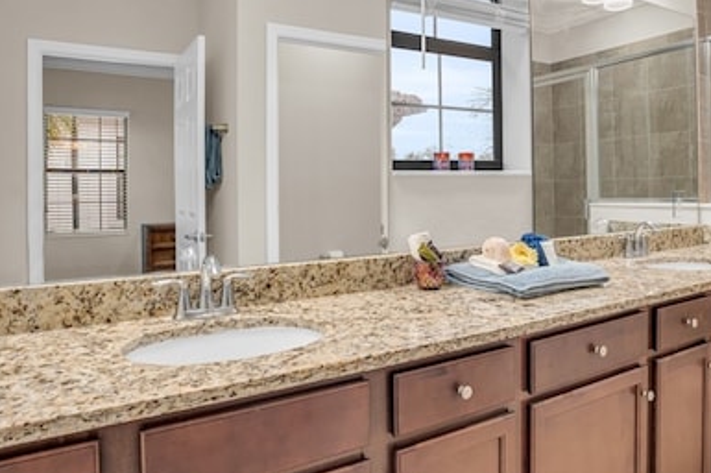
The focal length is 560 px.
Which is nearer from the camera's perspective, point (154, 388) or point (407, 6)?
point (154, 388)

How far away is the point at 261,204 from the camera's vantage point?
1.69m

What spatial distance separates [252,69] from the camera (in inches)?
65.8

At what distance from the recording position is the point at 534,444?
4.59ft

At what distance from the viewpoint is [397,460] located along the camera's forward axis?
3.90ft

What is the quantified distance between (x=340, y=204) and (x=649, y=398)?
111 centimetres

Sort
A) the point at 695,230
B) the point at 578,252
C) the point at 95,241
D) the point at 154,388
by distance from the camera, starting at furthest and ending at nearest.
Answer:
the point at 695,230 → the point at 578,252 → the point at 95,241 → the point at 154,388

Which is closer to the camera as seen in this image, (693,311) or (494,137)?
(693,311)

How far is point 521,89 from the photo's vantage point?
2.15 meters

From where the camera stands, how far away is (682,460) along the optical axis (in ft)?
5.82

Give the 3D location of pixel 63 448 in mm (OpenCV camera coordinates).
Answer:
(-414, 300, 906)

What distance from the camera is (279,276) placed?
165 centimetres

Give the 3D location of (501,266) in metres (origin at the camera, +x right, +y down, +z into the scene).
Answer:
(0.47, 0.09, 1.74)

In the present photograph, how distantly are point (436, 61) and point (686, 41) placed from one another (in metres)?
1.70

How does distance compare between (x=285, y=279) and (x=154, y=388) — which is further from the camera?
(x=285, y=279)

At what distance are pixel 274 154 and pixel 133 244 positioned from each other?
0.46 metres

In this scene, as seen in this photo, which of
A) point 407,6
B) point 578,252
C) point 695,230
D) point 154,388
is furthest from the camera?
point 695,230

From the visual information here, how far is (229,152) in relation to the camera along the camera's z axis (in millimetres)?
1663

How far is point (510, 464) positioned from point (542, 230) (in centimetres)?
111

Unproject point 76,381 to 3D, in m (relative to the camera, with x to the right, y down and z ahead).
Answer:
(-0.46, 0.24, 1.03)

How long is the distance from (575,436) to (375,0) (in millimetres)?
1449

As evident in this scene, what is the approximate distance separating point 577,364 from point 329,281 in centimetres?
74

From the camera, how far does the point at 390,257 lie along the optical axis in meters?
1.82
